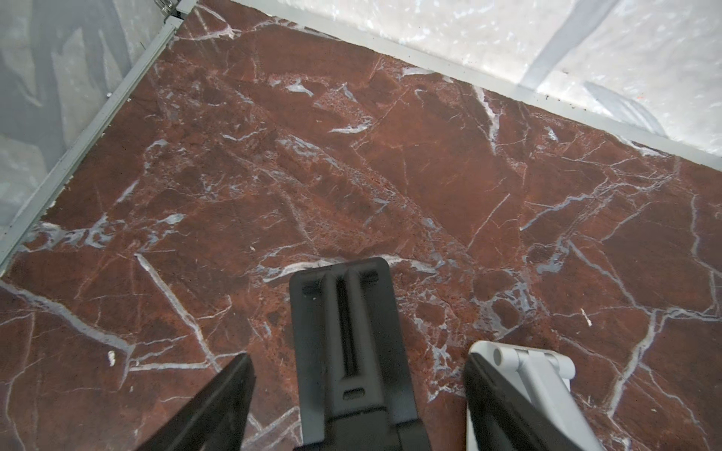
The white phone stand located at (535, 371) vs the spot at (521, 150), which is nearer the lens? Looking at the white phone stand located at (535, 371) and the spot at (521, 150), what sits nearer the lens is the white phone stand located at (535, 371).
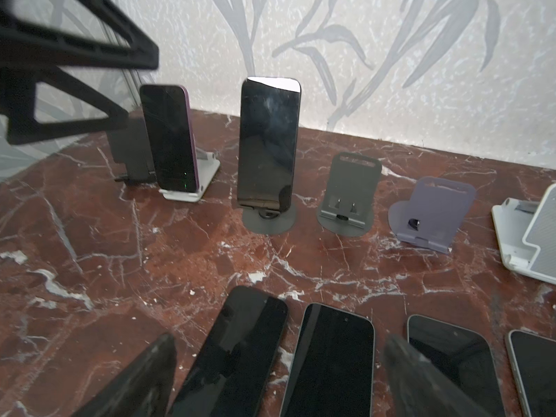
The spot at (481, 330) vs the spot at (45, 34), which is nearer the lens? Looking at the spot at (481, 330) and the spot at (45, 34), what sits nearer the lens is the spot at (45, 34).
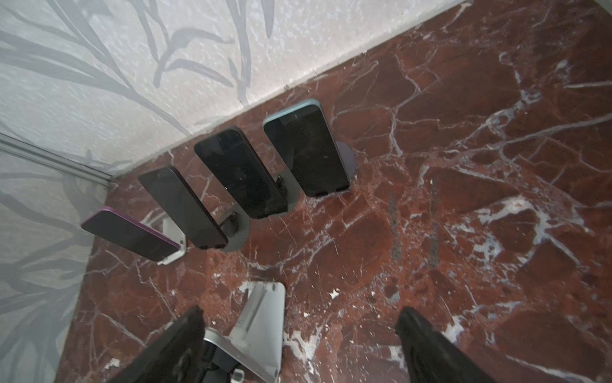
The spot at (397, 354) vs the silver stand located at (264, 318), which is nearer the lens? Looking at the spot at (397, 354) and the silver stand located at (264, 318), what sits nearer the lens is the spot at (397, 354).
